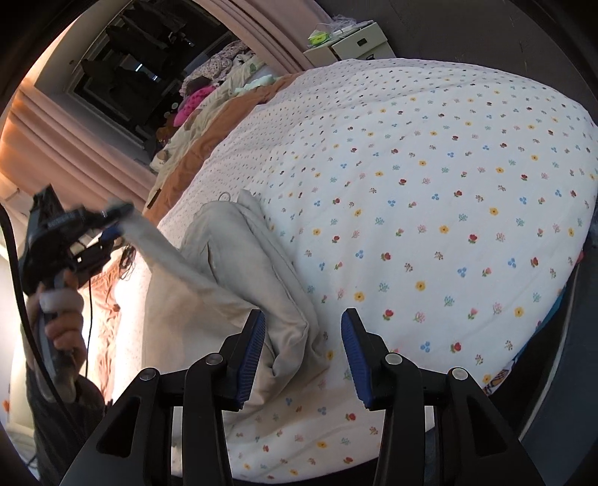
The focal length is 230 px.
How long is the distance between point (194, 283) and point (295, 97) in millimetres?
501

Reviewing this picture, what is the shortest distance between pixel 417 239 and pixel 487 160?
0.11m

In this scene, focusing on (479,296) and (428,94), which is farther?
(428,94)

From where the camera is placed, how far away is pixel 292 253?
0.750 feet

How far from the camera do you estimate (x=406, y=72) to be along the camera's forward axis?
25.6 centimetres

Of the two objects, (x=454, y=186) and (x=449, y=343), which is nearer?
(x=449, y=343)

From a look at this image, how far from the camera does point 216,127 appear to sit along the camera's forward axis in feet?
2.34

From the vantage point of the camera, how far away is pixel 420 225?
162mm

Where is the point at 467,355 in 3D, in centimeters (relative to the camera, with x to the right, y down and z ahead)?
(10.1, 6.0, 10.4)

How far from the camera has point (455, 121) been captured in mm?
174

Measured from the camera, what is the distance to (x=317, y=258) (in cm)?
20.6

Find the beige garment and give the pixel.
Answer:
(209,269)

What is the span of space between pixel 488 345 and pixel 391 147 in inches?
8.04

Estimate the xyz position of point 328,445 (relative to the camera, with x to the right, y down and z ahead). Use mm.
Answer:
(19, 135, 124)

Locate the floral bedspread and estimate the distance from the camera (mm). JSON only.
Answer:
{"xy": [429, 194], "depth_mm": 167}

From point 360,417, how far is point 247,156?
0.53m

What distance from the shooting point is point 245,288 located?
18.5cm

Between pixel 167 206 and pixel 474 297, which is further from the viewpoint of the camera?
pixel 167 206

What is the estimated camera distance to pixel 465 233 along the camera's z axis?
137 millimetres
